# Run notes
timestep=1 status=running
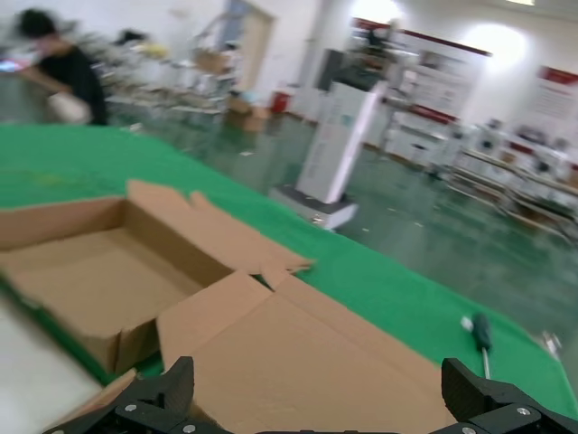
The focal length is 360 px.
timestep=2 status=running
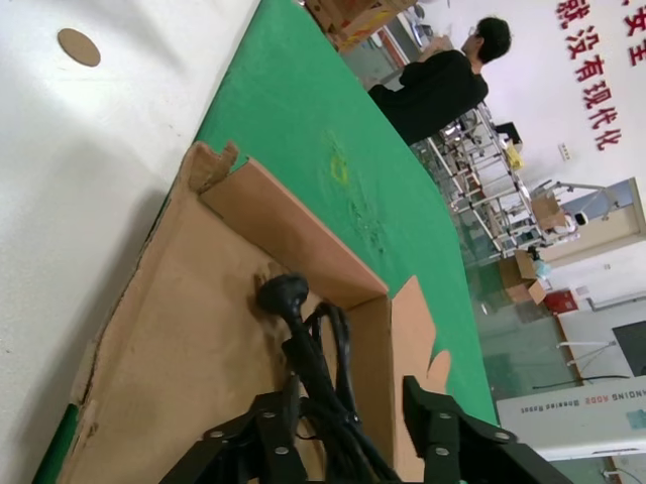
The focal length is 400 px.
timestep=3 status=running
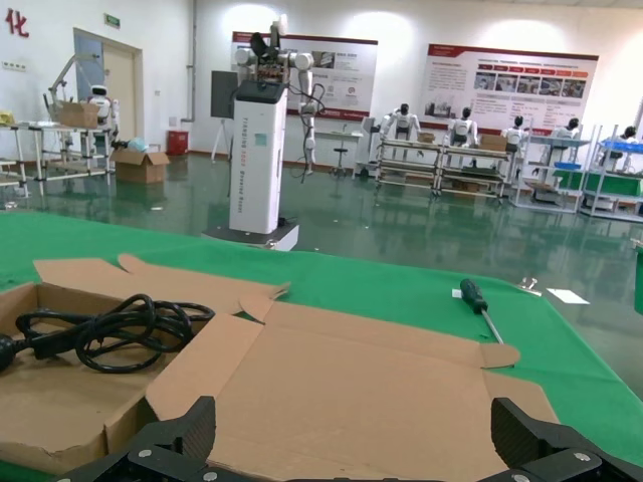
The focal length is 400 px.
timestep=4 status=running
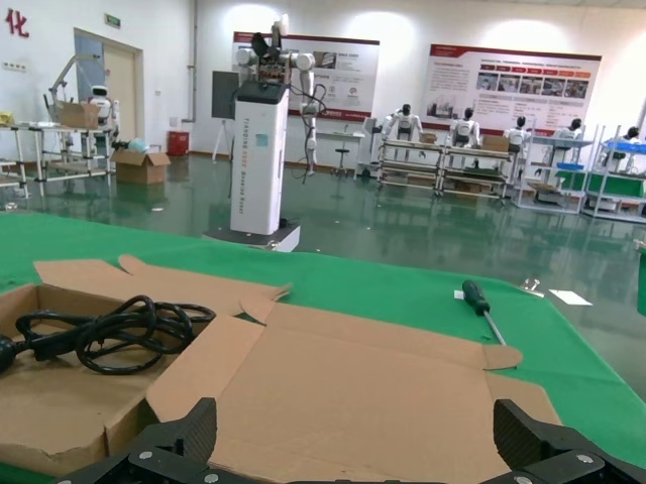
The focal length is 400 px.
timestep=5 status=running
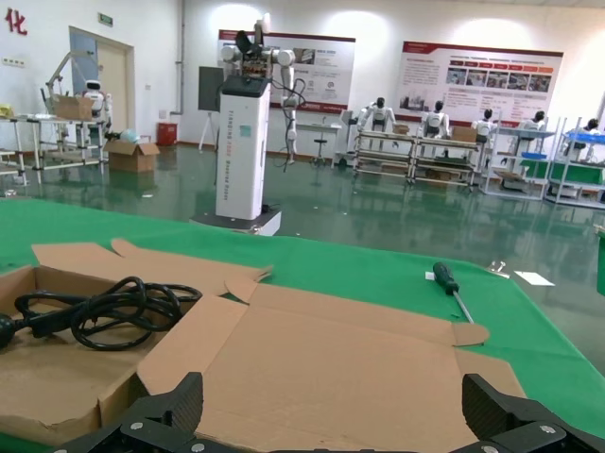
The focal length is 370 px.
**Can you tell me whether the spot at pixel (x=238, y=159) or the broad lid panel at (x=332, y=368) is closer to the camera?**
The broad lid panel at (x=332, y=368)

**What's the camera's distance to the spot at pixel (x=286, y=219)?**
3.74 m

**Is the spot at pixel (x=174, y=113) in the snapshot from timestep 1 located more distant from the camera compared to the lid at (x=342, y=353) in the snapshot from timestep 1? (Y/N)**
Y

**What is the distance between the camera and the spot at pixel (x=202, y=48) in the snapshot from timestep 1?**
5.03 m

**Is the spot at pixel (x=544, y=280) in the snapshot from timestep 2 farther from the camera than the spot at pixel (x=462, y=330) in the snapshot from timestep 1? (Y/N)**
Y

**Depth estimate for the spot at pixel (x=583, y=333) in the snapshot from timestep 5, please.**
2.21 m

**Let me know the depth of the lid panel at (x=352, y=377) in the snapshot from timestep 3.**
0.36 m

